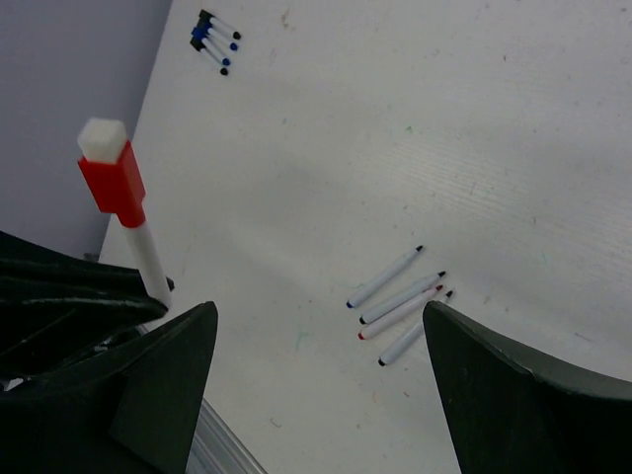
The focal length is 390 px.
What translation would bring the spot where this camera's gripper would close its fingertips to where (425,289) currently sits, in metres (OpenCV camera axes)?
(0.083, 0.020, 0.165)

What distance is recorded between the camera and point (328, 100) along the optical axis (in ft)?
1.317

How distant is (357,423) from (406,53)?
13.15 inches

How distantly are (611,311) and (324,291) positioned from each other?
228 mm

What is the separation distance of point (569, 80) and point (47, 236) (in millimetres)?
781

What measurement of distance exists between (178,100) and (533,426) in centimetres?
63.2

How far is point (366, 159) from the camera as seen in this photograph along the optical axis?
0.364 m

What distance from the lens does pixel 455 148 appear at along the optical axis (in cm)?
31.2

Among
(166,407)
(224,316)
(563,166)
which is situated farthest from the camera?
(224,316)

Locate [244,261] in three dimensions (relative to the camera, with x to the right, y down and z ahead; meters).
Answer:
(-0.093, 0.021, 0.457)

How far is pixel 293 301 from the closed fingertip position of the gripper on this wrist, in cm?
25.9

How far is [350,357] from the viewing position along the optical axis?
1.163 ft

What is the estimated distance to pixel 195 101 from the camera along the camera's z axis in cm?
55.8

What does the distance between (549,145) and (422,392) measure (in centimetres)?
20.8

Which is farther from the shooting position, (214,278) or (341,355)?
(214,278)

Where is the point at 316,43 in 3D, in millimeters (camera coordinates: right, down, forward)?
(-8, -217, 420)

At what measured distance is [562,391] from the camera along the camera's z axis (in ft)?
0.212

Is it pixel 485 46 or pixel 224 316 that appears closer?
pixel 485 46

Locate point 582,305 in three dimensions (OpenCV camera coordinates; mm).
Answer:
(167, 41, 249)

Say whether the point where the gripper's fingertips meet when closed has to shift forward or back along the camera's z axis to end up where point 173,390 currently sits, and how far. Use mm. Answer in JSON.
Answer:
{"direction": "back", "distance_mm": 46}

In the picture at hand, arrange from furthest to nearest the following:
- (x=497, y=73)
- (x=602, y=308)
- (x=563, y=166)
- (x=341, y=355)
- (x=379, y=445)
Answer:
(x=341, y=355) → (x=379, y=445) → (x=497, y=73) → (x=563, y=166) → (x=602, y=308)

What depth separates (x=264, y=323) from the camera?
0.427 meters

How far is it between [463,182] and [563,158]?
69mm

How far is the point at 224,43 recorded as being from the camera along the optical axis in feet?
1.716

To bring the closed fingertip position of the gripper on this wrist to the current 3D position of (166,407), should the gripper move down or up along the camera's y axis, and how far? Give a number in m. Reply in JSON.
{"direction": "down", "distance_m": 0.024}

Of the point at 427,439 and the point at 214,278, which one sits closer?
the point at 427,439

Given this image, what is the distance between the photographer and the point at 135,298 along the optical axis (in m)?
0.177
